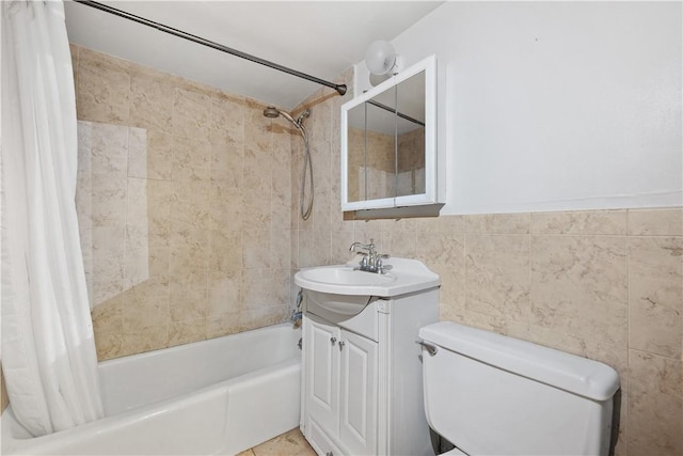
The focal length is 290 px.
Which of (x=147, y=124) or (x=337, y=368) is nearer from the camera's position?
(x=337, y=368)

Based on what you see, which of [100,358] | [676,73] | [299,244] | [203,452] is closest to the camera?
[676,73]

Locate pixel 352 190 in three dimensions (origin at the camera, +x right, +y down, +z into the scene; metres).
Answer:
(0.07, -0.22, 1.70)

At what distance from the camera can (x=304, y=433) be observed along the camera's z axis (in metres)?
1.55

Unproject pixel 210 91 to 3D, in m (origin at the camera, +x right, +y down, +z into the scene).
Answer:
(-0.91, -0.95, 2.04)

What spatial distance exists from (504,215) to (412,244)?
44 cm

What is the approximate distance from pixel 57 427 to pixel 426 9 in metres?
2.35

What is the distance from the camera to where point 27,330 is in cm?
110

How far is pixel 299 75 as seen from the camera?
1.58 m

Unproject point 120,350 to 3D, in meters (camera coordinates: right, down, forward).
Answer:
(-1.32, 0.73, 1.75)

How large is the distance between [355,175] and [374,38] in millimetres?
715

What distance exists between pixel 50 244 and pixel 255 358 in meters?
1.40

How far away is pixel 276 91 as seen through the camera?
6.98 ft

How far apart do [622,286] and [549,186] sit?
0.36 m

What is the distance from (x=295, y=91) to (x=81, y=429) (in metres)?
2.13

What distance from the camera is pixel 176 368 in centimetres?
184

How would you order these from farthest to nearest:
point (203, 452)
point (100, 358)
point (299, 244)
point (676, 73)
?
point (299, 244) > point (100, 358) > point (203, 452) > point (676, 73)

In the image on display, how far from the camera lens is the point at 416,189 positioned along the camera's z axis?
135 centimetres

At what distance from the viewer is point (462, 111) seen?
1234mm

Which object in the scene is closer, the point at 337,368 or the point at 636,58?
the point at 636,58

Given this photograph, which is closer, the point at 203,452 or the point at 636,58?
the point at 636,58

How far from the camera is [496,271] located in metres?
1.11

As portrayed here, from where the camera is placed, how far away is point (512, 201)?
107cm
